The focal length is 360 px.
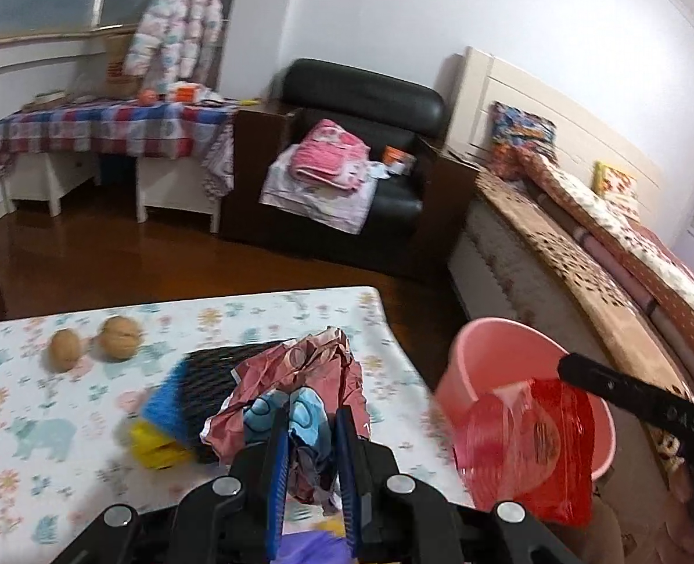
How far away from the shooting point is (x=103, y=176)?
5.460ft

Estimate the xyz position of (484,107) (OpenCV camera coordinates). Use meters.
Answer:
(0.730, -0.933, 1.636)

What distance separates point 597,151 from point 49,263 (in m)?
2.87

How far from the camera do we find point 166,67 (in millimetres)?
1200

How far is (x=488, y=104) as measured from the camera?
64.01 inches

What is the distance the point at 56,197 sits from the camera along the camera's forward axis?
1301mm

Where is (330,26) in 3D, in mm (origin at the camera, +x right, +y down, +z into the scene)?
(-48, -1367, 1547)

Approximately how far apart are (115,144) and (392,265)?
124.8 centimetres

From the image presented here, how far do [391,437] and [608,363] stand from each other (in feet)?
1.84

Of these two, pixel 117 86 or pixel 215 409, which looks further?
pixel 117 86

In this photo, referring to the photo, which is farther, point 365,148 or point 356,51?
point 356,51

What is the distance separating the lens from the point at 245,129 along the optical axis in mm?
1169

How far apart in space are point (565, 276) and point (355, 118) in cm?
122.9

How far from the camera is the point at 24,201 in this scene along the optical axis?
1378mm

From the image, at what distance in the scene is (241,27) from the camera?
144.6 centimetres

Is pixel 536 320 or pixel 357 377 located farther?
pixel 536 320

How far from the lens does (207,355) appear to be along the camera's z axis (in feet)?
0.77

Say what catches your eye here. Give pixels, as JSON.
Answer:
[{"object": "crumpled wrapper", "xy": [300, 383]}]
